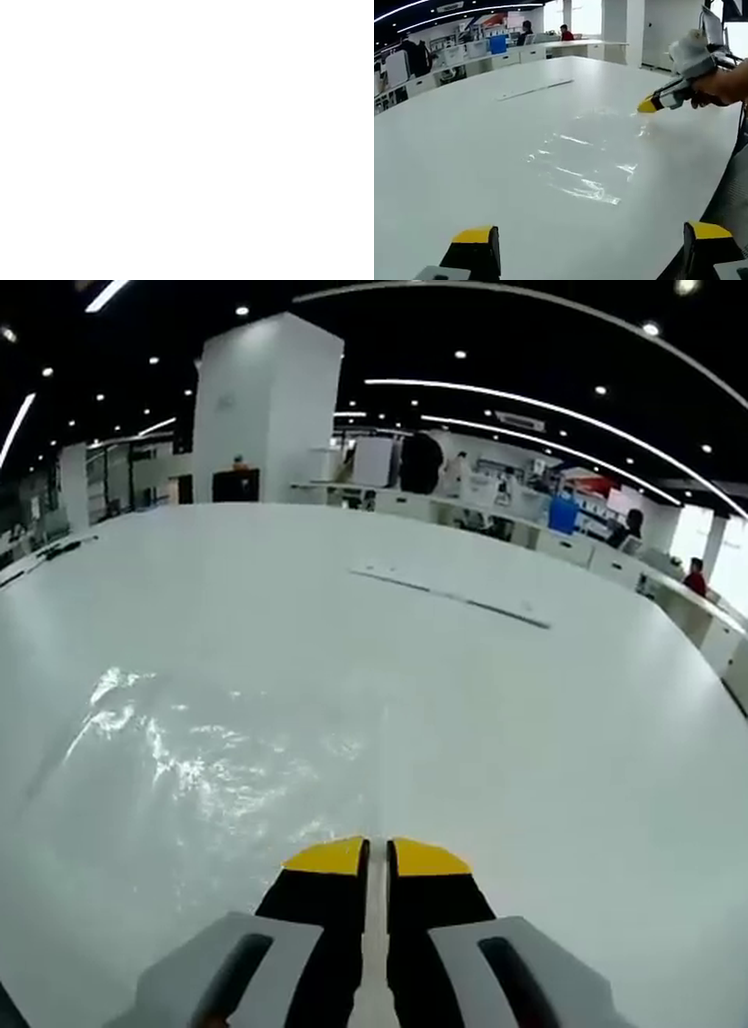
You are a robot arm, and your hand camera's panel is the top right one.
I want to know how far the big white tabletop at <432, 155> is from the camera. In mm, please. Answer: Approximately 342mm.
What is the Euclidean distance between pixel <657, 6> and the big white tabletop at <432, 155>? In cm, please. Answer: The distance is about 555.4cm.
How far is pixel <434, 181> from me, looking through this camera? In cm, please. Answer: Looks like 27.6cm.
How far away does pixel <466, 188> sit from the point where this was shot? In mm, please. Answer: Approximately 262mm.
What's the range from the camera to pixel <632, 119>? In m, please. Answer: Somewhere near 0.417m.
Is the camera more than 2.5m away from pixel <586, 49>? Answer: Yes.
